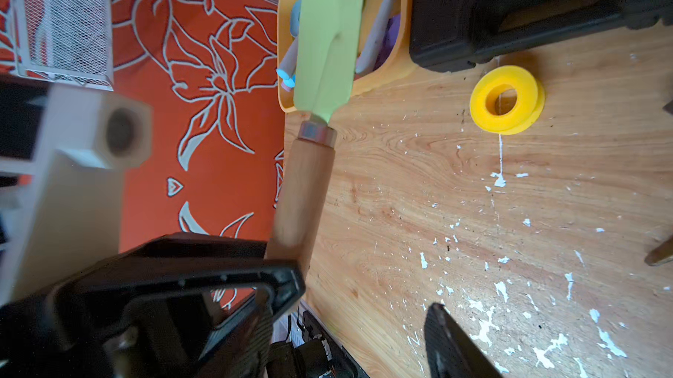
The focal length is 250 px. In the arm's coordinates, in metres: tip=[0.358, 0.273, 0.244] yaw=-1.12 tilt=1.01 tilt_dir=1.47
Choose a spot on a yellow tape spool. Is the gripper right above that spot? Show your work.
Yellow tape spool: pixel (508, 76)
Spot straight below the gripper: (549, 235)
Offset right in the picture ≈ -0.025 m
Offset up in the picture ≈ 0.137 m
Picture right, in the arm's axes = (cos(yaw), sin(yaw)) = (cos(-1.12), sin(-1.12)) = (0.436, -0.900)
Picture up, in the arm's axes = (-sin(yaw), cos(yaw)) = (0.900, 0.436)
Move = offset right × picture right + offset up × picture up = -0.025 × (0.436, -0.900) + 0.137 × (0.900, 0.436) = (0.112, 0.082) m
New position = tip + move = (0.358, 0.273) + (0.112, 0.082) = (0.470, 0.355) m
Distance to move = √(0.112² + 0.082²) = 0.139 m
Lined up (within 0.02 m)? 0.139 ≥ 0.02, so no
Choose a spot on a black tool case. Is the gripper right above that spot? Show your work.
Black tool case: pixel (491, 7)
Spot straight below the gripper: (549, 235)
Offset right in the picture ≈ -0.031 m
Offset up in the picture ≈ 0.193 m
Picture right, in the arm's axes = (cos(yaw), sin(yaw)) = (cos(-1.12), sin(-1.12)) = (0.436, -0.900)
Picture up, in the arm's axes = (-sin(yaw), cos(yaw)) = (0.900, 0.436)
Move = offset right × picture right + offset up × picture up = -0.031 × (0.436, -0.900) + 0.193 × (0.900, 0.436) = (0.160, 0.112) m
New position = tip + move = (0.358, 0.273) + (0.160, 0.112) = (0.518, 0.385) m
Distance to move = √(0.160² + 0.112²) = 0.195 m
Lined up (within 0.02 m)? 0.195 ≥ 0.02, so no
